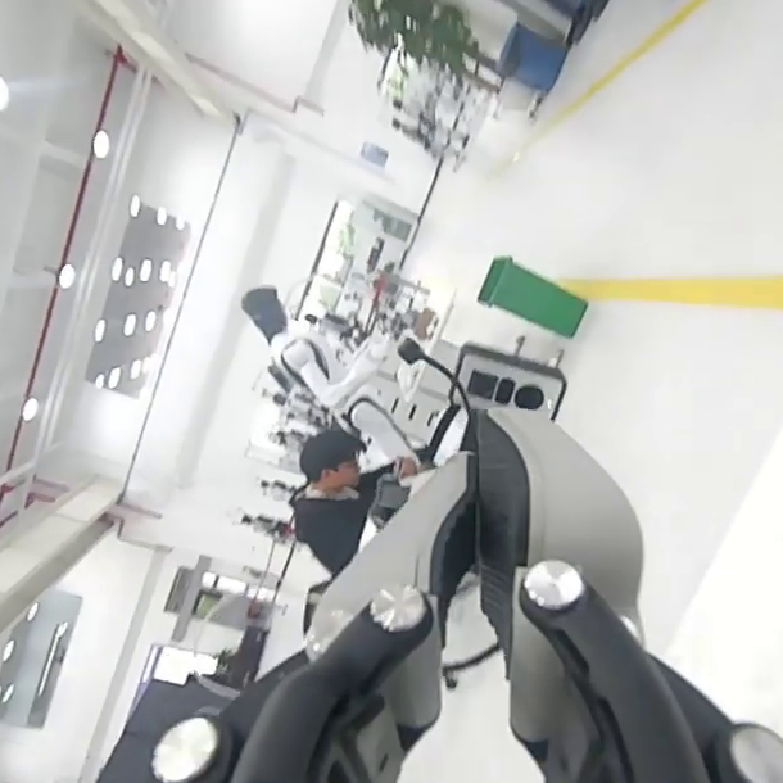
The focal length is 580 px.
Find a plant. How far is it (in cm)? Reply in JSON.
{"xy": [393, 18], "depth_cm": 491.6}
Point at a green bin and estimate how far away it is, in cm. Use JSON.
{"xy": [512, 286], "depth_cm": 263.9}
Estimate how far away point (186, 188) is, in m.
6.98
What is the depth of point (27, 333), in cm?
637.3
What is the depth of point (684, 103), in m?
2.54
